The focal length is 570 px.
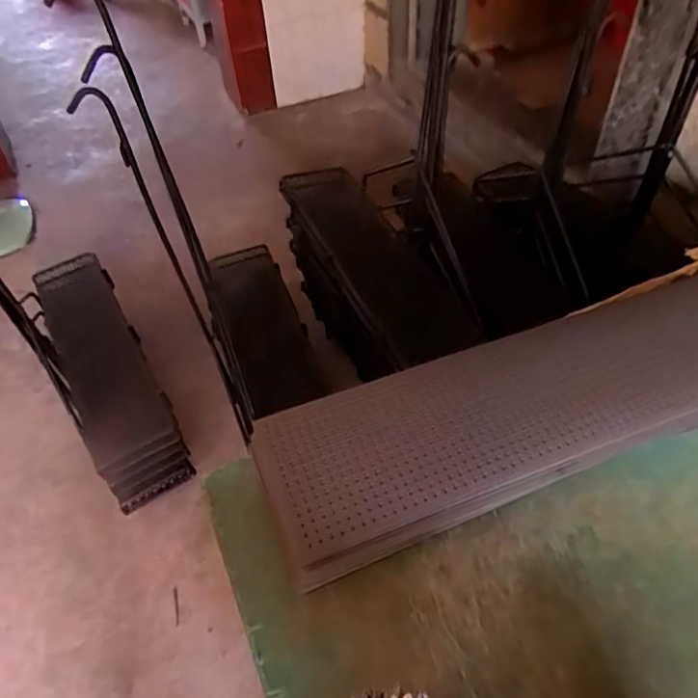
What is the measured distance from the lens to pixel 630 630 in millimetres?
405

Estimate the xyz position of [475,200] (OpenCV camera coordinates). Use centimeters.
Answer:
(27.9, -32.8, 126.0)

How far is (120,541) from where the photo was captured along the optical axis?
3.517 feet

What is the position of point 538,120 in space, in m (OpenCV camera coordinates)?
(0.543, -0.653, 1.641)

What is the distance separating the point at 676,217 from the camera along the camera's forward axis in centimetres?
114.9

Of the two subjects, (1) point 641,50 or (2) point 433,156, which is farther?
(1) point 641,50

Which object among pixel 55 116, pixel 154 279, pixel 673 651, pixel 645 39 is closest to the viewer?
pixel 673 651

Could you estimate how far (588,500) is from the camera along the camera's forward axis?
47.4 cm

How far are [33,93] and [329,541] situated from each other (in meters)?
2.573

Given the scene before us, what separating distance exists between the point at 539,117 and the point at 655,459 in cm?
142.1

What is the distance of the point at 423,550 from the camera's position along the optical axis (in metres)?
0.448

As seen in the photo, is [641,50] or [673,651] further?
[641,50]

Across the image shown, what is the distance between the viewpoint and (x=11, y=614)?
0.987 metres

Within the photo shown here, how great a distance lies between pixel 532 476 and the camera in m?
0.462

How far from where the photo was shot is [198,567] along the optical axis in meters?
1.052

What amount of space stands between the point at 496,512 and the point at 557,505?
5.2cm

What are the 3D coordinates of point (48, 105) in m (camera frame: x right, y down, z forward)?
(-1.159, -0.939, 2.210)

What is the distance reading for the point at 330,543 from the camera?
1.405 feet

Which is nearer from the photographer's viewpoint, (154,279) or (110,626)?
(110,626)

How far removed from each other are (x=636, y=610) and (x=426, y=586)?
5.94 inches

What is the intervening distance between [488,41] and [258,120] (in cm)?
100.1

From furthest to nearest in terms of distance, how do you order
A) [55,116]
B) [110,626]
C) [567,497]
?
[55,116] > [110,626] > [567,497]

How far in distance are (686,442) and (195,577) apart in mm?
857
